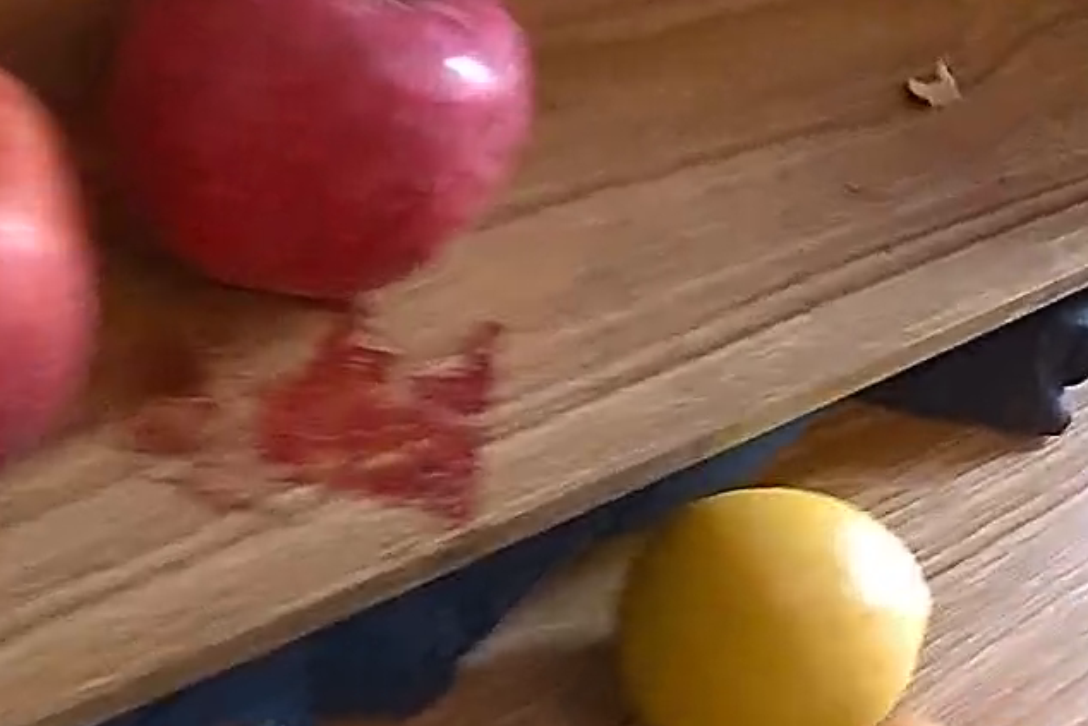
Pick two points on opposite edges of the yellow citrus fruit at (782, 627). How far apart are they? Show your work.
True size ≈ 5.9 cm
Endpoints: (618, 627), (924, 627)
Size in pixels = 924 - 618 = 306 px
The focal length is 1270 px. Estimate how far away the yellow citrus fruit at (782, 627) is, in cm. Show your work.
Depth = focal length * true size / size in pixels = 1270 * 5.9 / 306 = 24.5 cm
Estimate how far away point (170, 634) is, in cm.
17.3
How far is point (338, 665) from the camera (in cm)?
22.5
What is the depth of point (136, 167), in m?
0.178
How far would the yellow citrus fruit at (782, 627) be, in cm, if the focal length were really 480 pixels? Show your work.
Depth = focal length * true size / size in pixels = 480 * 5.9 / 306 = 9.3 cm
